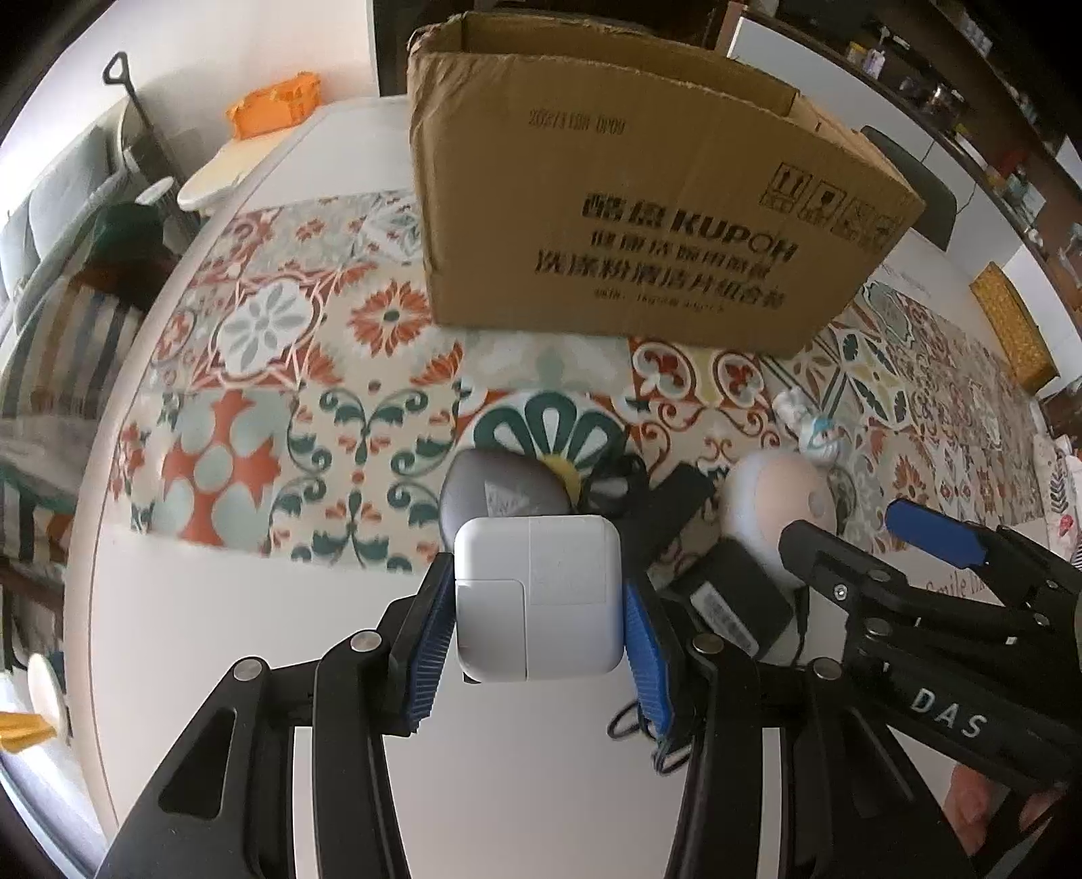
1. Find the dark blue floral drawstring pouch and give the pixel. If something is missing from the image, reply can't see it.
can't see it
2. Is an open brown cardboard box in the frame? Return a boolean.
True
